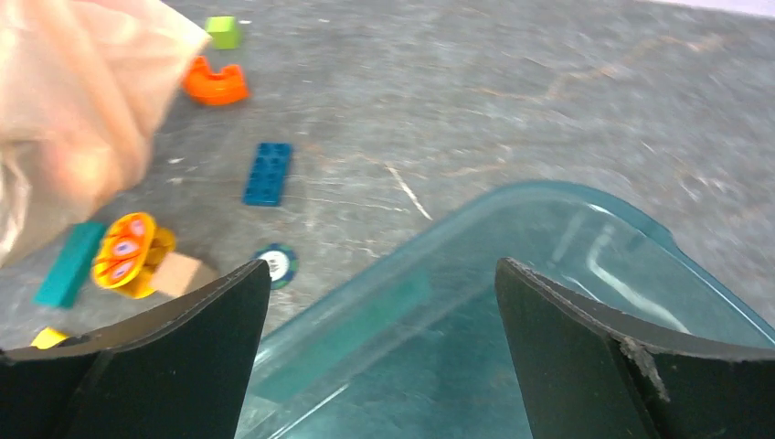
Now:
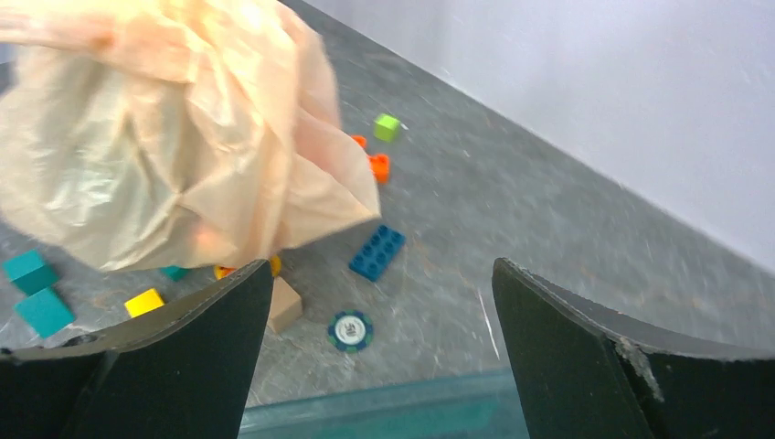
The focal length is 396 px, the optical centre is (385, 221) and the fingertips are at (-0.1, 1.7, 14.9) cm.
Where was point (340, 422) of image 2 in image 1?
[284, 360]
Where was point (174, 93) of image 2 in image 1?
out of view
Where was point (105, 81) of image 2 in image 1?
out of view
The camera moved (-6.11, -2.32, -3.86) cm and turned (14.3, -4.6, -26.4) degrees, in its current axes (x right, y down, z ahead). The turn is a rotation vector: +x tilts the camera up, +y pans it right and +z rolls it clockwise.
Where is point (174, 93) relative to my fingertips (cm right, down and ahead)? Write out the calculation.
Same point in image 1: out of view, so can't triangulate
Estimated depth ~ 20.9 cm
Right of the camera ~ -11.3 cm
Down from the camera ~ -6.8 cm
Offset = (right, down, depth) - fingertips = (-11.3, -6.8, 20.9) - (-0.1, 1.7, 14.9) = (-11.2, -8.5, 6.0) cm
Between the fingers? no
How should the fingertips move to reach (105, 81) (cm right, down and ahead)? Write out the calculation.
Same point in image 1: out of view, so can't triangulate
Estimated depth ~ 20.3 cm
Right of the camera = (x - centre x) * depth / focal length = (105 - 385) * 20.3 / 396 = -14.4 cm
Down from the camera = (y - centre y) * depth / focal length = (81 - 221) * 20.3 / 396 = -7.2 cm
Offset = (right, down, depth) - fingertips = (-14.4, -7.2, 20.3) - (-0.1, 1.7, 14.9) = (-14.3, -8.9, 5.4) cm
Between the fingers? no
